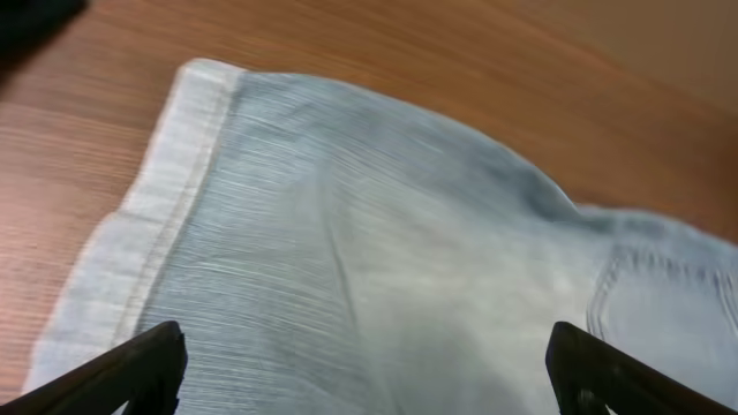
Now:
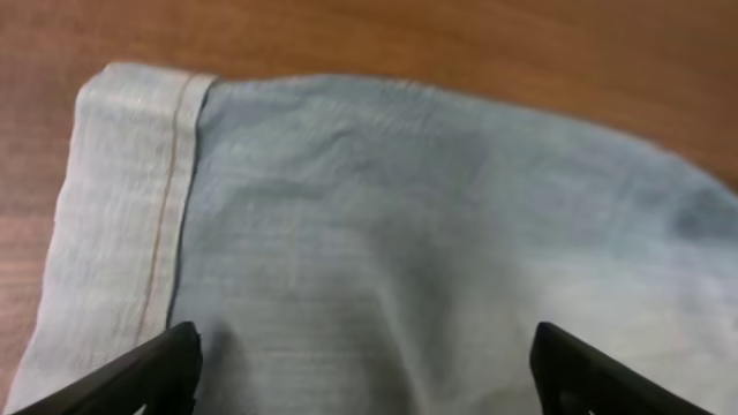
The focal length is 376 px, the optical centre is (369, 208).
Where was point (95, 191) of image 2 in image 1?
[179, 118]
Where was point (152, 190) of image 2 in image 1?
[208, 123]
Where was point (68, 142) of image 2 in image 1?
[170, 91]
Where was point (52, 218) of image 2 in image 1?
[156, 126]
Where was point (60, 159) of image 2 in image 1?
[164, 99]
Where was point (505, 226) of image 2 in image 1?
[420, 187]
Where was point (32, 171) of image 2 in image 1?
[150, 102]
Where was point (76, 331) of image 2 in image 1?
[158, 182]
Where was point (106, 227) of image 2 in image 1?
[181, 136]
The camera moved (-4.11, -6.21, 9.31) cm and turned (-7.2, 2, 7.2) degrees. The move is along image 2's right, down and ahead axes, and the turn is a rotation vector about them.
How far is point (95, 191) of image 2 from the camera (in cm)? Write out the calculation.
In image 1: (179, 118)
Lens distortion: small
With the camera's turn undone = (179, 118) rotated by (7.2, -2, -7.2) degrees = (142, 91)
Parallax in y = 91 - 191 = -100 px
Pixels from centre = 91 - 208 = -117 px
Depth = (focal length * move down - pixels from centre * move ahead) / parallax = (376 * (-6.21) - (-117) * 9.31) / (-100) = (-2334.96 - (-1089.27)) / (-100) = -1245.69 / (-100) = 12.5 cm
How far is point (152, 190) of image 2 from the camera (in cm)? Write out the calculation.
In image 1: (208, 123)
Lens distortion: small
With the camera's turn undone = (208, 123) rotated by (7.2, -2, -7.2) degrees = (173, 93)
Parallax in y = 93 - 190 = -97 px
Pixels from centre = 93 - 208 = -115 px
Depth = (focal length * move down - pixels from centre * move ahead) / parallax = (376 * (-6.21) - (-115) * 9.31) / (-97) = (-2334.96 - (-1070.65)) / (-97) = -1264.31 / (-97) = 13.0 cm
